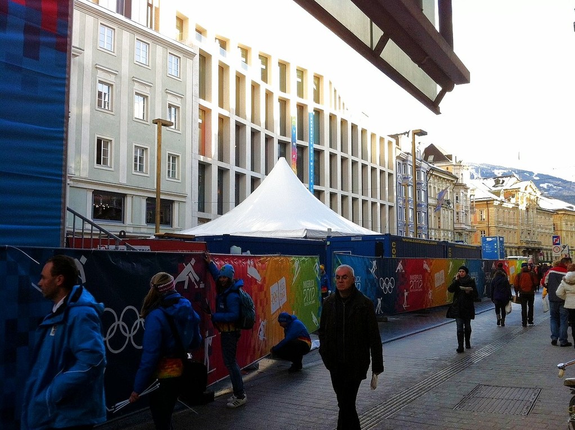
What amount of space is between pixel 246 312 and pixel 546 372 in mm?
5347

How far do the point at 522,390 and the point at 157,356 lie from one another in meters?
5.49

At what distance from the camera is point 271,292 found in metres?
10.4

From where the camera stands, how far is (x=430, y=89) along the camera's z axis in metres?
4.77

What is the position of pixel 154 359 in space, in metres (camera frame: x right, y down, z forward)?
(-1.10, 1.20, 4.78)

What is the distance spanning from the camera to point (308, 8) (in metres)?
3.36

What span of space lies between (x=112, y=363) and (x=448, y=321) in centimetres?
1417

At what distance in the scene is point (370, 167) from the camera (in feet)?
210

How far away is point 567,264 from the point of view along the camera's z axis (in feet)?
42.9

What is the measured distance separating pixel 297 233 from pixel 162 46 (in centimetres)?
2135

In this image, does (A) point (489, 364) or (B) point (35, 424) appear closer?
(B) point (35, 424)

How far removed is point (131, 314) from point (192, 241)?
9.55m

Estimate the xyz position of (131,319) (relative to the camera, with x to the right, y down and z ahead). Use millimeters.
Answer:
(-1708, 1142, 6312)

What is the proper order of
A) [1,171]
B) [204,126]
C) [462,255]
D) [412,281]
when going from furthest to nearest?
[204,126], [462,255], [412,281], [1,171]

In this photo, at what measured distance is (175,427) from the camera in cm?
625

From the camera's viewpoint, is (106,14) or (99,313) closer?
(99,313)

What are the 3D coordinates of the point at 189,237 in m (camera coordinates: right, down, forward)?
(-2.38, 0.54, 14.09)

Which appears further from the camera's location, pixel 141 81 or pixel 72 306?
pixel 141 81

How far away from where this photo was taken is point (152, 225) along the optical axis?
34906 mm

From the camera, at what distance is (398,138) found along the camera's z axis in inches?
3036

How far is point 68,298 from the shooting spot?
3338 mm

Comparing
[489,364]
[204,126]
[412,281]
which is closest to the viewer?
[489,364]

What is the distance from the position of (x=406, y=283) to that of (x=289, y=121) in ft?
104
